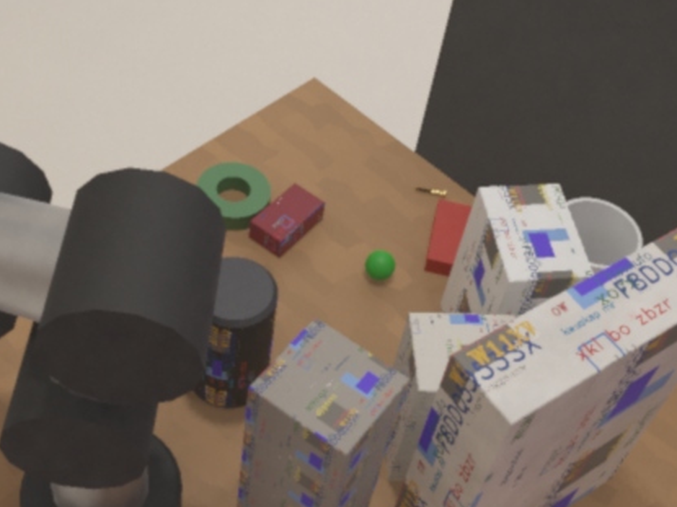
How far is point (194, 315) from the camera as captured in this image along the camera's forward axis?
541 millimetres

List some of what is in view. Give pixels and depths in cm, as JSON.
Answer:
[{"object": "box", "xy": [286, 220], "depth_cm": 95.9}]

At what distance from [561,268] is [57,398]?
383mm

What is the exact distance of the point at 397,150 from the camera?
3.500ft

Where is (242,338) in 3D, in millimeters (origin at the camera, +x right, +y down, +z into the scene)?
(-71, 62, 777)

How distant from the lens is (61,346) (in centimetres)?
53.8

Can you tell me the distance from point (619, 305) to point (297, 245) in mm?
405

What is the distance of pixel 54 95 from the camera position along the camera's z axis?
7.292 ft

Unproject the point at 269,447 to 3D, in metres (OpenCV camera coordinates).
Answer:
(-0.043, 0.122, 0.663)

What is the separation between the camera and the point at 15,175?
2.116 feet

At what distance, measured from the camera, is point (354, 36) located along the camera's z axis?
96.78 inches

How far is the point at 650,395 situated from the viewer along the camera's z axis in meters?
0.721

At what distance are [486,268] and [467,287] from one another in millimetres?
54

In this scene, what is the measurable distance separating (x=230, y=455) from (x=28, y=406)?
0.255 metres

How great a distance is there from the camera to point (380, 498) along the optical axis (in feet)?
2.700
